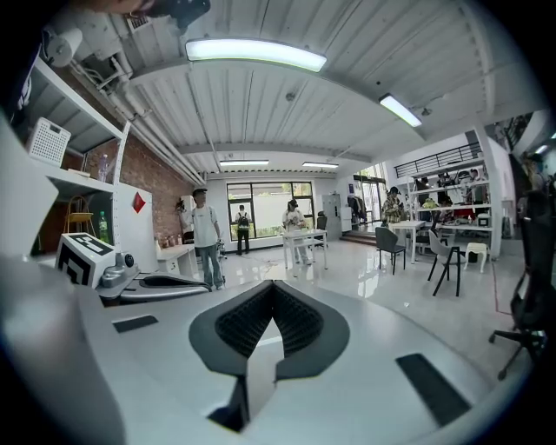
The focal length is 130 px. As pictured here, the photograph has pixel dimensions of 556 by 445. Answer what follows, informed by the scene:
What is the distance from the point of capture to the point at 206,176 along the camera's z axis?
412.8cm

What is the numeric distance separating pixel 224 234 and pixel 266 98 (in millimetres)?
4095

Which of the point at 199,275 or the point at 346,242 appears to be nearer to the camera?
the point at 199,275

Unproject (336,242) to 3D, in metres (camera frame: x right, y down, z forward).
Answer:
(2.296, 0.890, 4.637)

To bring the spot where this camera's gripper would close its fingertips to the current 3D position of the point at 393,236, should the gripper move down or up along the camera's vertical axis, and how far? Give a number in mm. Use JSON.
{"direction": "down", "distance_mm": 234}

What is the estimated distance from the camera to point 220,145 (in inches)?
101.26

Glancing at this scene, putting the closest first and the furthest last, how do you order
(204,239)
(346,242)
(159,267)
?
(159,267), (204,239), (346,242)

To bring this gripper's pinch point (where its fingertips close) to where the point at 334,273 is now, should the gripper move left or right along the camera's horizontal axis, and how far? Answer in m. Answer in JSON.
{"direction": "right", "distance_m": 1.118}

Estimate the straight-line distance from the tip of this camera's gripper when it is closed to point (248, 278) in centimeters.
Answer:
264.4

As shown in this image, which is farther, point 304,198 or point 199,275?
point 304,198

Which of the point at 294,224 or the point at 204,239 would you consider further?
the point at 294,224

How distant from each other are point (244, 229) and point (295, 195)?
2.32 meters

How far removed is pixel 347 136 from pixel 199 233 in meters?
3.66

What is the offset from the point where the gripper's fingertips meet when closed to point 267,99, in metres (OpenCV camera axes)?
(-0.119, -1.830, 1.456)

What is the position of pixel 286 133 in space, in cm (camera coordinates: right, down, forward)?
(22.7, -181.0, 250.6)

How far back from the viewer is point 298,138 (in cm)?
271.7

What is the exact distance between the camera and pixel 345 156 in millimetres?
3416

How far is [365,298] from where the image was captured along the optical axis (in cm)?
134.6

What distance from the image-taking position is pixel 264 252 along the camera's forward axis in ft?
13.93

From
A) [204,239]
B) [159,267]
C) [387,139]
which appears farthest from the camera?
[387,139]

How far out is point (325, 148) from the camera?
318.2cm

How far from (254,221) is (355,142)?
401.4 centimetres

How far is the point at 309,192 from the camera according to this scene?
5108 millimetres

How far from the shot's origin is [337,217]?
5.07 metres

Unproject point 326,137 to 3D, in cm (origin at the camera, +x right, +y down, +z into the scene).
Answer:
(118.3, -188.7, 267.8)

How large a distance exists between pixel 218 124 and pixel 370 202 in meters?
6.04

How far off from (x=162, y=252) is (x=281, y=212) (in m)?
3.98
